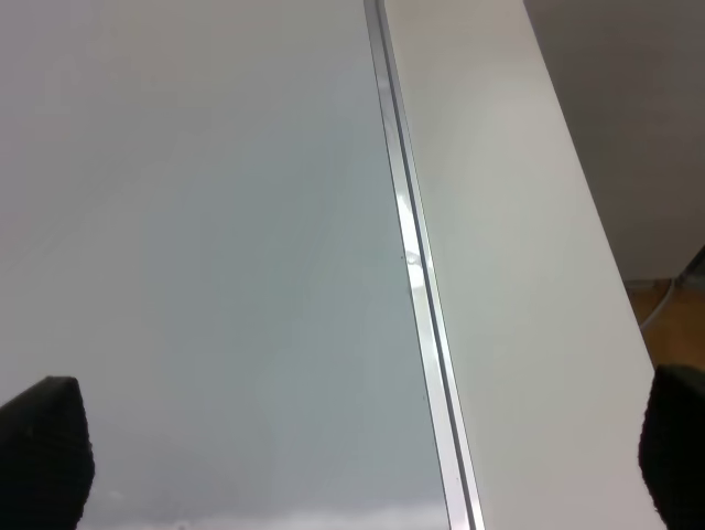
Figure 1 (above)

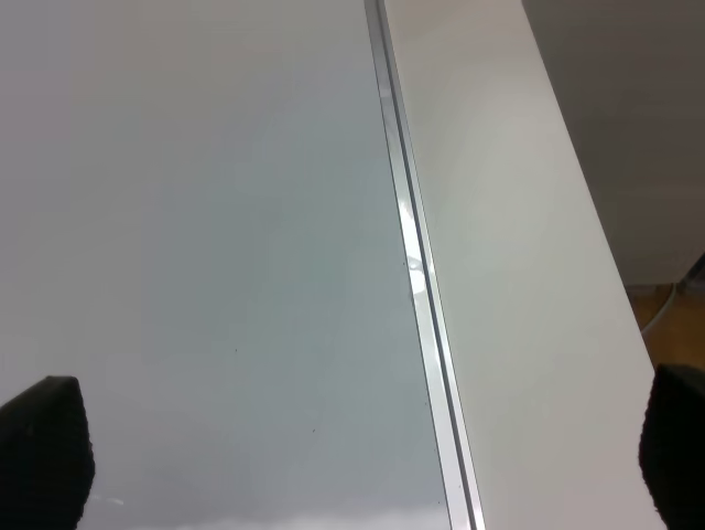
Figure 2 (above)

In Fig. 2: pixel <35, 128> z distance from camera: 52.8 centimeters
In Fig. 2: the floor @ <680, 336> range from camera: 154.6 centimeters
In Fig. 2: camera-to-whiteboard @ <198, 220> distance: 48.9 centimeters
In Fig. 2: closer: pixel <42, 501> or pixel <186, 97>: pixel <42, 501>
